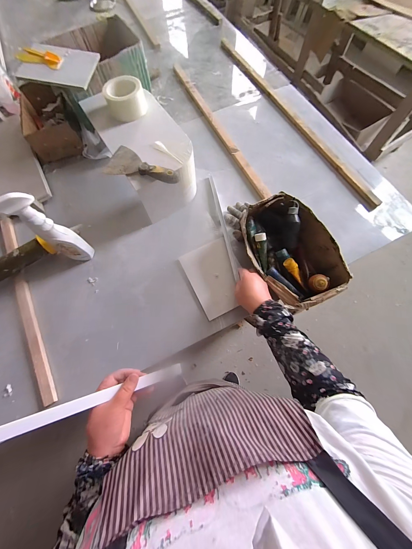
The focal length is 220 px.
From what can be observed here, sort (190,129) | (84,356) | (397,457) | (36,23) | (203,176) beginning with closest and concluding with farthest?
(397,457) < (84,356) < (203,176) < (190,129) < (36,23)

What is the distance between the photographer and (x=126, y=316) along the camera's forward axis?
0.579m

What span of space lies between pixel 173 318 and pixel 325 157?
711mm

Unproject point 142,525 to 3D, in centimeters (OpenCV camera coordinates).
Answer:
(-6.0, 23.7, 20.3)

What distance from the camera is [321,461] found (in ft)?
0.744

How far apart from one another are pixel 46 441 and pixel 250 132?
242.6cm

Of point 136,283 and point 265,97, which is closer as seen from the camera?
point 136,283

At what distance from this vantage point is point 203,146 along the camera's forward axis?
0.754 m

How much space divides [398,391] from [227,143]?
1.597m

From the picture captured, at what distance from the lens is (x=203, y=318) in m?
0.571

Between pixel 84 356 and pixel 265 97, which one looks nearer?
pixel 84 356

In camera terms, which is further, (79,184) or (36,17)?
(36,17)

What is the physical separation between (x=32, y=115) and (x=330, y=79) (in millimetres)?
2270

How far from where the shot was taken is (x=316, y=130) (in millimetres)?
747

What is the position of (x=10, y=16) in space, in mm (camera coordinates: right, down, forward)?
(-993, -1308, 1091)

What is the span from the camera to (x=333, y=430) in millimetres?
271

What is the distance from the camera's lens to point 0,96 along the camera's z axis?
79.4 centimetres

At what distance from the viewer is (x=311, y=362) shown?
0.404 m

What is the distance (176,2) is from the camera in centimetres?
106.7

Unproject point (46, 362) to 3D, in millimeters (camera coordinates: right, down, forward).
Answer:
(-393, 218, 531)

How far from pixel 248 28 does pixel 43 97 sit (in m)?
1.944

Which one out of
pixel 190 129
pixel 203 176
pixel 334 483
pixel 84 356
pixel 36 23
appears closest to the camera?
pixel 334 483

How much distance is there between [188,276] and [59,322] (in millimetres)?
373
